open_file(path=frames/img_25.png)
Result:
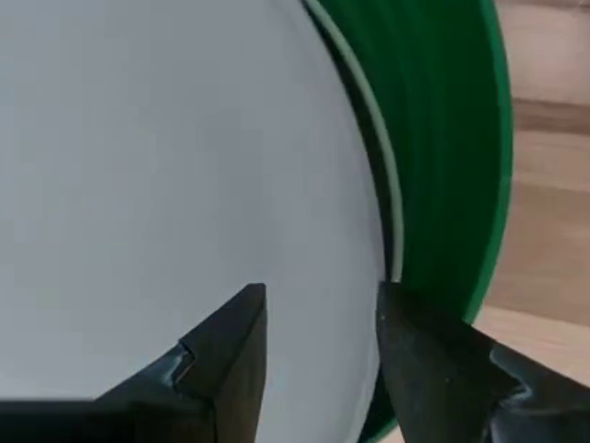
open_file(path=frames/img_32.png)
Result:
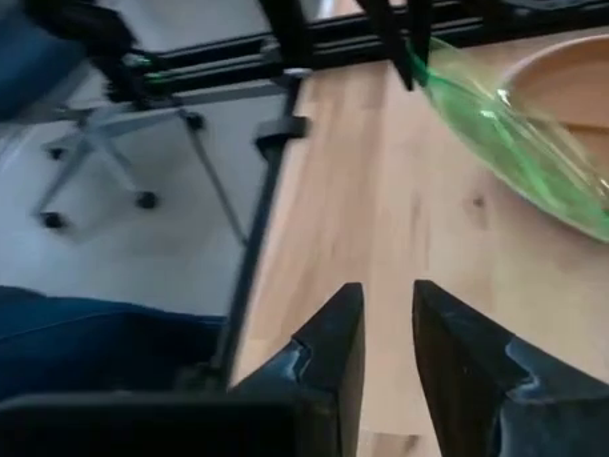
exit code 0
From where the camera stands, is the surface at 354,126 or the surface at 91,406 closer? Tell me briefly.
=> Should be the surface at 91,406.
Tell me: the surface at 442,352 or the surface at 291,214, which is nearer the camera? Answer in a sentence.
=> The nearer one is the surface at 442,352.
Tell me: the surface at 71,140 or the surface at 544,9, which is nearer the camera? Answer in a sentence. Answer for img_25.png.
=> I'd say the surface at 544,9.
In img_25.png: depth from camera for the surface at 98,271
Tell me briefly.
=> 176 millimetres, roughly.
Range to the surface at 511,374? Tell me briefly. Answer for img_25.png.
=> Looks like 64 millimetres.
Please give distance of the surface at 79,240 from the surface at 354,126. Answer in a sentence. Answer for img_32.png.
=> They're about 1479 millimetres apart.
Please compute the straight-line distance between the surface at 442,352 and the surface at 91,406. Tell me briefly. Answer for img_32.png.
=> About 62 millimetres.
